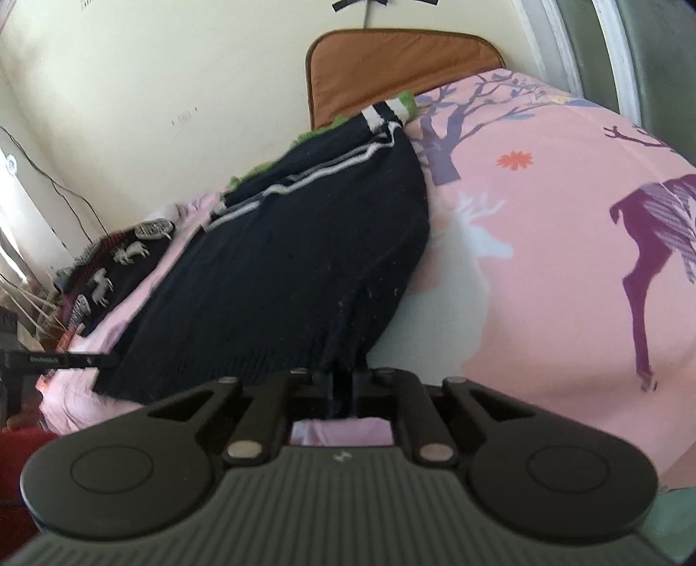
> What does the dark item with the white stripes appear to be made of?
It appears to be made of soft fabric, possibly a knit.
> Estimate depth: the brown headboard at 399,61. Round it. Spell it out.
fifty-one centimetres
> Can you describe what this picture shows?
A dark gripper is at a bed with a pink, deer-patterned cover, where a dark garment with white stripes is spread out and another patterned knit item lies further back.
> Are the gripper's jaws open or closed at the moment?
The gripper looks closed, with its fingers together in the middle.
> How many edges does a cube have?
A cube has twelve edges.
